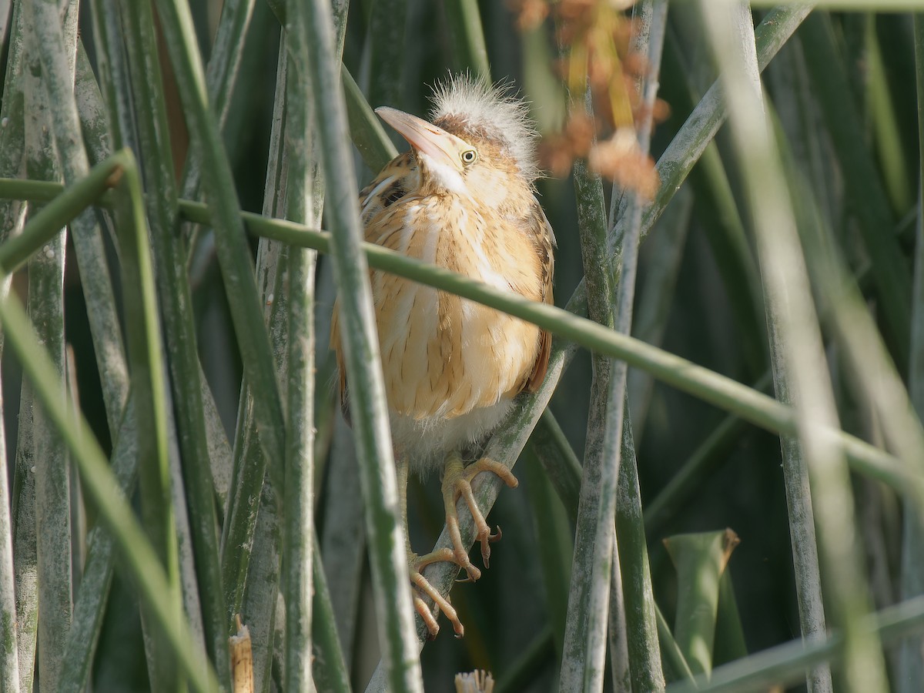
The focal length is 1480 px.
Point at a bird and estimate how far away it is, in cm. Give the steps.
Position in the image: (446, 328)
Edge pixels: (433, 633), (465, 74)
Apparent size = sqrt((465 - 433)^2 + (633 - 74)^2) = 560 px
True size: about 18.5 cm
Distance from the camera = focal length * true size / apparent size = 1480 * 18.5 / 560 = 48.9 cm
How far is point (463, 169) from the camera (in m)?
0.502
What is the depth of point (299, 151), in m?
0.343
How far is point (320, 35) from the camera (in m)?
0.296
